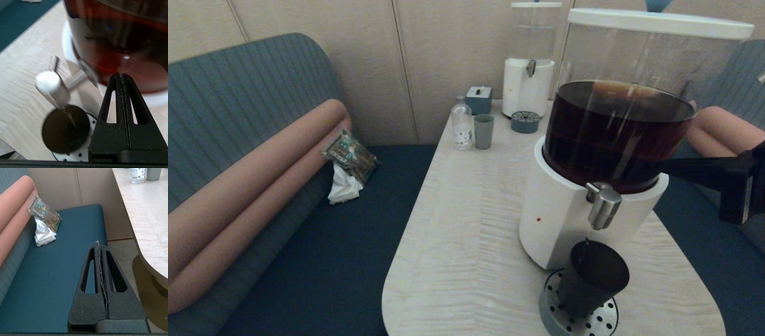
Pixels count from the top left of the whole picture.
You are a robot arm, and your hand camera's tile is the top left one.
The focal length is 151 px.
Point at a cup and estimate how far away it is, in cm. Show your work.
Position in the image: (65, 129)
Edges: (42, 126), (89, 132)
Apparent span = sqrt((89 - 42)^2 + (132 - 126)^2) = 47 px
True span: about 7.5 cm
Depth = focal length * true span / apparent span = 151 * 7.5 / 47 = 24.1 cm
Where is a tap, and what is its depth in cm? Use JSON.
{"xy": [52, 89], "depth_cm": 13.8}
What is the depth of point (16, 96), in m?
0.413
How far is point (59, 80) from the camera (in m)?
0.142
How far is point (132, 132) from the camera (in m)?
0.076
